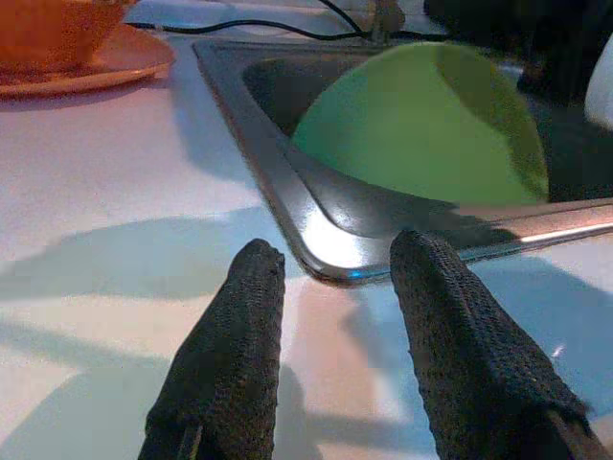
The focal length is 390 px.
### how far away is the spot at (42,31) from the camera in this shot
9.9 inches

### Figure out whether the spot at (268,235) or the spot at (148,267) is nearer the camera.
the spot at (148,267)

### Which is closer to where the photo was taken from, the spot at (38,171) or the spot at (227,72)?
the spot at (38,171)

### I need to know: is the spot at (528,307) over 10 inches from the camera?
no

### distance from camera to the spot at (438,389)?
2.8 inches

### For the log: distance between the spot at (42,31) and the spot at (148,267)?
8.4 inches

